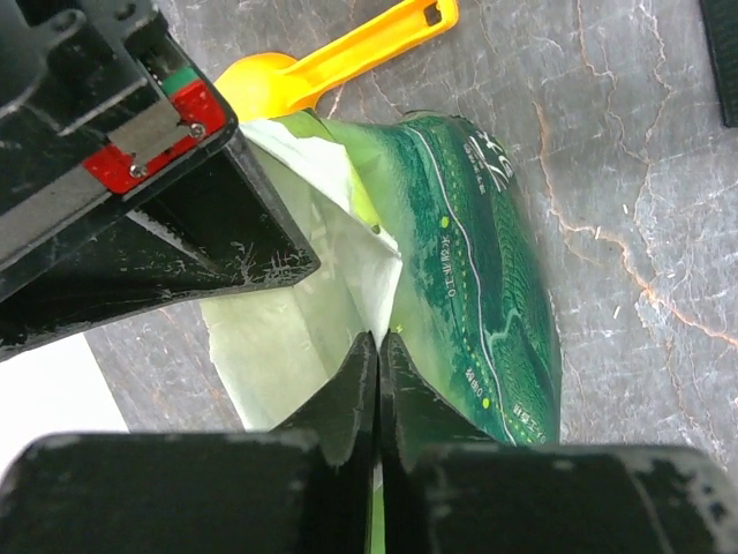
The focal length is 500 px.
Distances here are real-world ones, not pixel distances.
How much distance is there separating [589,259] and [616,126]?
83mm

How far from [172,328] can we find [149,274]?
1.405 feet

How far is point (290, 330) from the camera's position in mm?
155

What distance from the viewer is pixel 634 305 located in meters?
0.32

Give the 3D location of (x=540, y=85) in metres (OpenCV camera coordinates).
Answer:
(0.099, -0.111, 0.284)

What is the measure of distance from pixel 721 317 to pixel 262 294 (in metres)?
0.29

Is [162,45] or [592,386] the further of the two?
[592,386]

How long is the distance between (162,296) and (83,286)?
18mm

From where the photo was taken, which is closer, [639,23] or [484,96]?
[639,23]

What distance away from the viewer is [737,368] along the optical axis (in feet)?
1.00

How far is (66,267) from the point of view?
0.342ft

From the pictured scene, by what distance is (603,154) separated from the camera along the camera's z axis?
286 mm

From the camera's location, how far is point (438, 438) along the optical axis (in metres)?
0.07

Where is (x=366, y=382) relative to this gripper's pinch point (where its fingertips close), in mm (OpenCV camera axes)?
(-4, 2, -48)

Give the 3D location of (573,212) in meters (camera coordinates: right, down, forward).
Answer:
(0.128, -0.040, 0.307)

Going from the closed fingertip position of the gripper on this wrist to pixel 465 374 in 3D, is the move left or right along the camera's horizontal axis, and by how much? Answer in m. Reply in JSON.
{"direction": "right", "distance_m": 0.036}

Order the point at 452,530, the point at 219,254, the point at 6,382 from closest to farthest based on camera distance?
the point at 452,530
the point at 219,254
the point at 6,382

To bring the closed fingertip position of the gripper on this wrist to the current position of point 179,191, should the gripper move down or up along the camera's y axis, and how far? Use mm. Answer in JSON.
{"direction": "up", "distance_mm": 37}

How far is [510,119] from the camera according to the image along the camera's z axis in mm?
299

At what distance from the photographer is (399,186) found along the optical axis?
189 mm

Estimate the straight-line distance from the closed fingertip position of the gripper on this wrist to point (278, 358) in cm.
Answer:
3.2

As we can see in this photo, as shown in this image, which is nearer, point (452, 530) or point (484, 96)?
point (452, 530)

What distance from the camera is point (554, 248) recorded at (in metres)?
0.32

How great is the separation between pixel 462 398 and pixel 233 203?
4.86 inches

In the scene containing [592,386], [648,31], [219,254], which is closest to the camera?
[219,254]

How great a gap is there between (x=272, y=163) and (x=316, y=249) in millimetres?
31

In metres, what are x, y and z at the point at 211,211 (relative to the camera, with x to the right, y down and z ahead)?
(-0.036, -0.015, 0.116)
